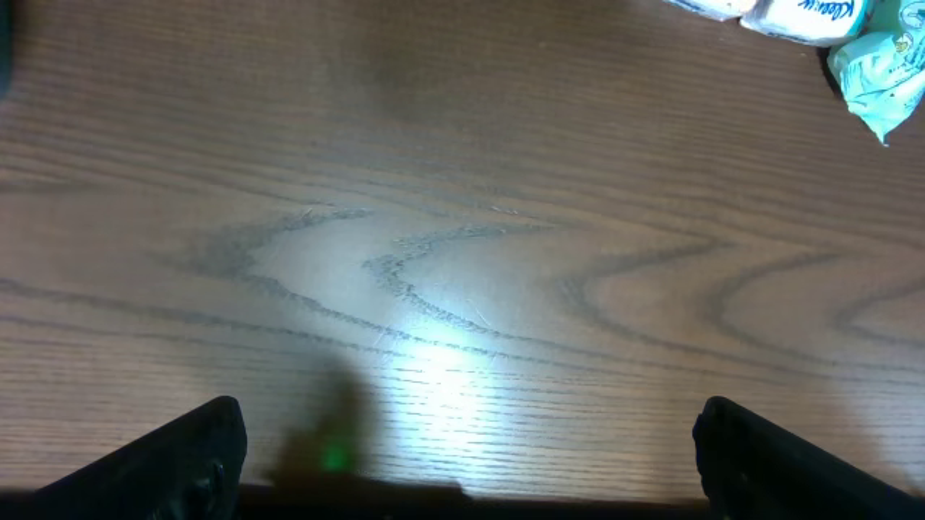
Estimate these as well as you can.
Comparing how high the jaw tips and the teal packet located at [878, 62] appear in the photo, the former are lower.
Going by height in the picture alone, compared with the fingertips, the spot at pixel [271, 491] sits lower.
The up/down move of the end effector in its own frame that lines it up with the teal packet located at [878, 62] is 5.8 centimeters up.
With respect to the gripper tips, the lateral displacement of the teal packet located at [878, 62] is 21.8 centimeters right.
